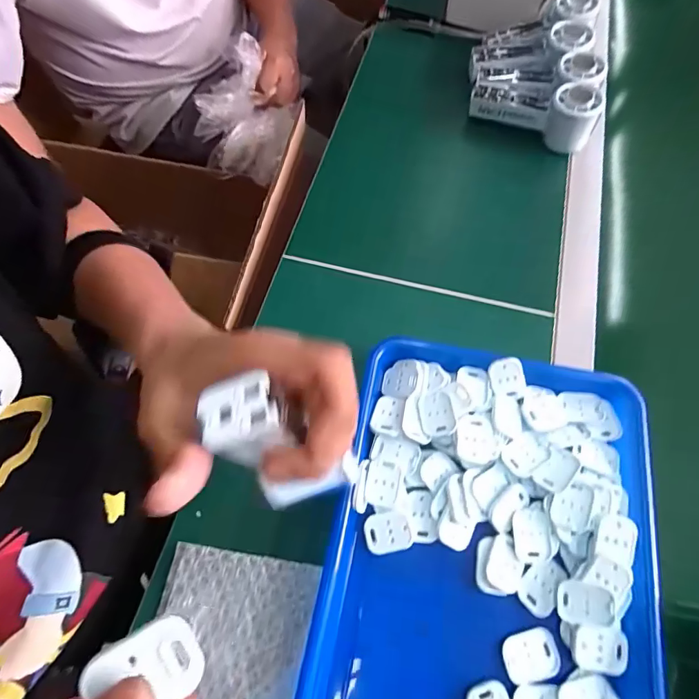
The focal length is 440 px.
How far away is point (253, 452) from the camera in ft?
0.707

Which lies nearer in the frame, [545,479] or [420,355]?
[545,479]

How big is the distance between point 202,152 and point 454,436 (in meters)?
0.714

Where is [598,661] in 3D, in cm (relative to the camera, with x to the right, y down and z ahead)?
(18.3, 22.7, 31.6)

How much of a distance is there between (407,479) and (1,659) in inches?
12.18

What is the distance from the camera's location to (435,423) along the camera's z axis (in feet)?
1.246

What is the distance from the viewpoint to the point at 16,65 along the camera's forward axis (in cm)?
57.7

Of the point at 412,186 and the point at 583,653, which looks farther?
the point at 412,186

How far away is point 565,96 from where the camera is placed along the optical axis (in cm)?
48.9

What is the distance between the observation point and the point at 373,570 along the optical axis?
1.174 feet

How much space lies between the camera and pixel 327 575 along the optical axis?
35.9cm

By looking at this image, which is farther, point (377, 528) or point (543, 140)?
point (543, 140)

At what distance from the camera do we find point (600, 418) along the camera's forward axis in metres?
0.380

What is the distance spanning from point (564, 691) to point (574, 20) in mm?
704

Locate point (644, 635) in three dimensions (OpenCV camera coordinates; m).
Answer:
(0.227, 0.219, 0.329)

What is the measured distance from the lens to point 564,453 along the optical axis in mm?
364

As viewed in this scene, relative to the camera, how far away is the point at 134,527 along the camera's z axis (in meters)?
0.412

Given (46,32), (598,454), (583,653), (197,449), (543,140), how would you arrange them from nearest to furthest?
1. (197,449)
2. (583,653)
3. (598,454)
4. (543,140)
5. (46,32)

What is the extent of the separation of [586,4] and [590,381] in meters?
0.497

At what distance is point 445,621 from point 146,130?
0.873 metres

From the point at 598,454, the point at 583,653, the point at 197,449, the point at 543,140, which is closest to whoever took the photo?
the point at 197,449

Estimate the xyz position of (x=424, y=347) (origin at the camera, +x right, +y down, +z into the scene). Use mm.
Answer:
(72, -3, 406)

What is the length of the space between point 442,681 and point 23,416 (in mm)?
336
